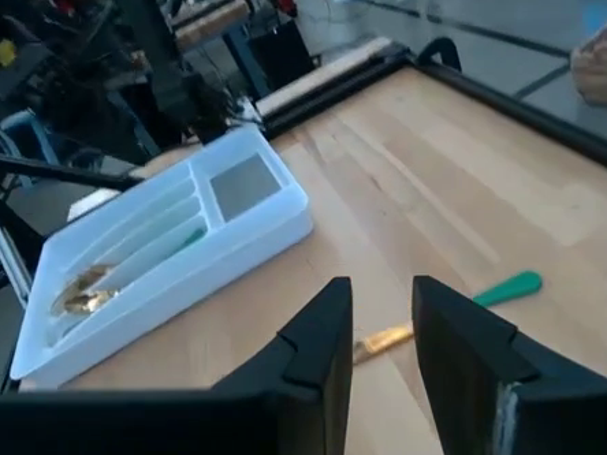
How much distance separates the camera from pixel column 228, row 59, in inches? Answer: 94 inches.
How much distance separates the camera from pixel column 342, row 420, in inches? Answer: 3 inches.
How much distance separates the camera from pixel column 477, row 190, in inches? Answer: 19 inches.
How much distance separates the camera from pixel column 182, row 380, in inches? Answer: 19 inches.
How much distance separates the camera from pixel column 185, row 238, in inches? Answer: 24 inches.
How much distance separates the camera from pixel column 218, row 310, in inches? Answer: 21 inches.
